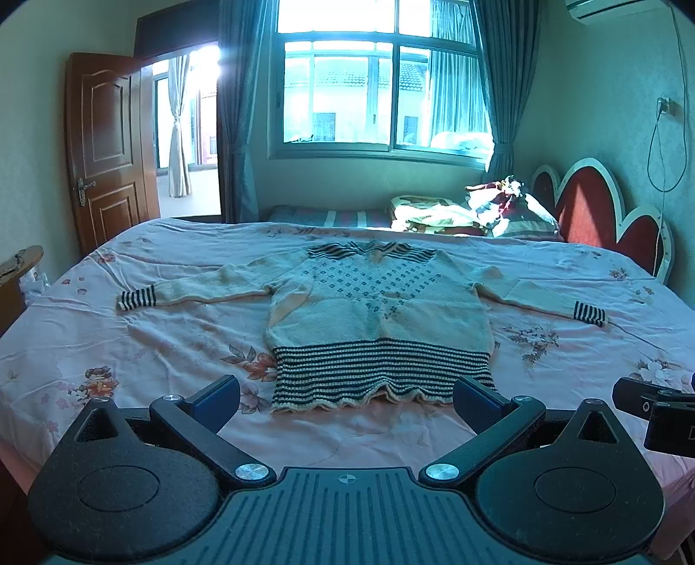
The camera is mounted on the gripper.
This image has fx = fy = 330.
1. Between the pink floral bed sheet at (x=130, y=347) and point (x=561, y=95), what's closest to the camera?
pink floral bed sheet at (x=130, y=347)
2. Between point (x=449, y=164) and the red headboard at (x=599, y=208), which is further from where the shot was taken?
point (x=449, y=164)
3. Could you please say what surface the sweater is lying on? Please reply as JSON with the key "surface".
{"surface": "bed"}
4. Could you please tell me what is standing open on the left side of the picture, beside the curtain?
A brown wooden door
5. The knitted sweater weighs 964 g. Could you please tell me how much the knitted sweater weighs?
964 g
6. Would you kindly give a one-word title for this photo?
Bedroom
